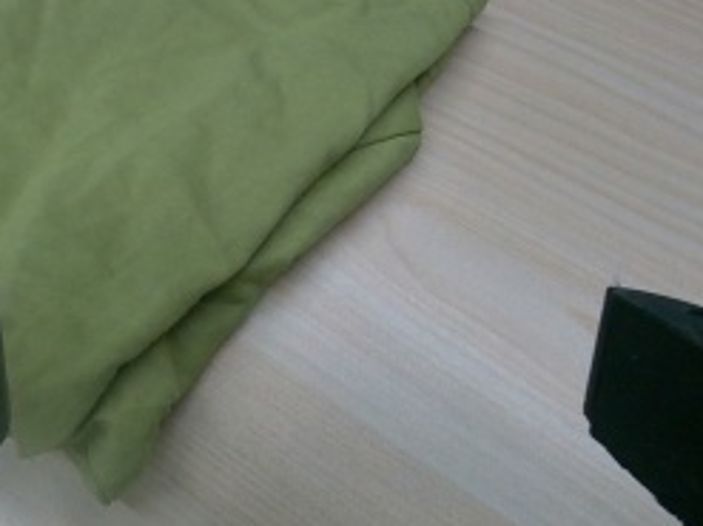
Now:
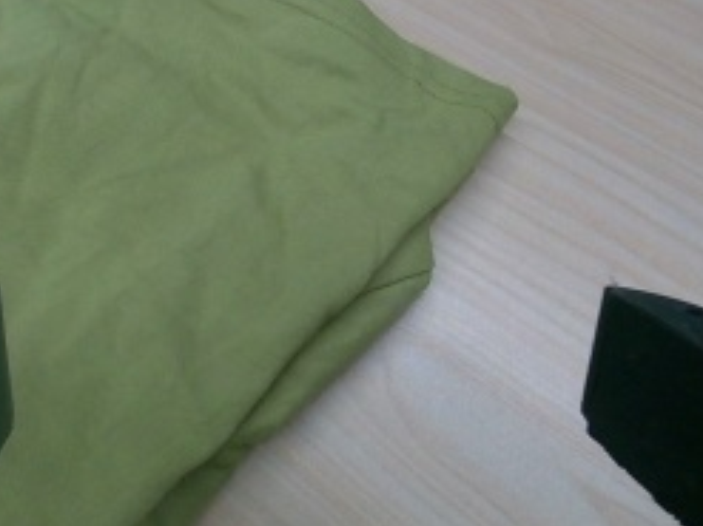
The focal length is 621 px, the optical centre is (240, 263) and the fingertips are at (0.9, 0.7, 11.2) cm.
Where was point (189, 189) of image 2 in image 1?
[190, 70]
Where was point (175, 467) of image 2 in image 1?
[196, 284]
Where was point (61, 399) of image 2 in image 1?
[83, 232]
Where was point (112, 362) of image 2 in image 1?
[128, 205]
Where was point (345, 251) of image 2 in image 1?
[341, 106]
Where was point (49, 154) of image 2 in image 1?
[56, 43]
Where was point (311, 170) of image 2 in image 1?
[303, 49]
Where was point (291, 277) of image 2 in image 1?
[293, 130]
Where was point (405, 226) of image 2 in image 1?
[394, 88]
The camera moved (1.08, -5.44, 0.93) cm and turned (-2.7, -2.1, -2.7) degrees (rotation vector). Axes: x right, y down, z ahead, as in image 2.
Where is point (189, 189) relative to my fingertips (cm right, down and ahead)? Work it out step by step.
Match in image 1: (190, 70)
Lens distortion: small
With the camera's turn undone = (190, 70) rotated by (2.7, 2.1, 2.7) degrees = (222, 36)
Parallax in y = 36 - 189 = -153 px
Pixels from centre = 36 - 263 = -227 px
Depth = (focal length * move down - pixels from centre * move ahead) / parallax = (621 * (-5.44) - (-227) * 0.93) / (-153) = (-3378.24 - (-211.11)) / (-153) = -3167.13 / (-153) = 20.7 cm
Right of the camera = (x - centre x) * depth / focal length = (189 - 240) * 20.7 / 621 = -1.7 cm
Down from the camera = (y - centre y) * depth / focal length = (189 - 263) * 20.7 / 621 = -2.5 cm
Offset = (right, down, depth) - fingertips = (-1.7, -2.5, 20.7) - (0.9, 0.7, 11.2) = (-2.6, -3.2, 9.5) cm
Between the fingers? no
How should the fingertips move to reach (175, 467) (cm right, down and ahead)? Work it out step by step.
Match in image 1: (196, 284)
Lens distortion: small
With the camera's turn undone = (196, 284) rotated by (2.7, 2.1, 2.7) degrees = (219, 253)
Parallax in y = 253 - 467 = -214 px
Pixels from centre = 253 - 263 = -10 px
Depth = (focal length * move down - pixels from centre * move ahead) / parallax = (621 * (-5.44) - (-10) * 0.93) / (-214) = (-3378.24 - (-9.3)) / (-214) = -3368.94 / (-214) = 15.7 cm
Right of the camera = (x - centre x) * depth / focal length = (175 - 240) * 15.7 / 621 = -1.6 cm
Down from the camera = (y - centre y) * depth / focal length = (467 - 263) * 15.7 / 621 = 5.2 cm
Offset = (right, down, depth) - fingertips = (-1.6, 5.2, 15.7) - (0.9, 0.7, 11.2) = (-2.5, 4.5, 4.5) cm
Between the fingers? no
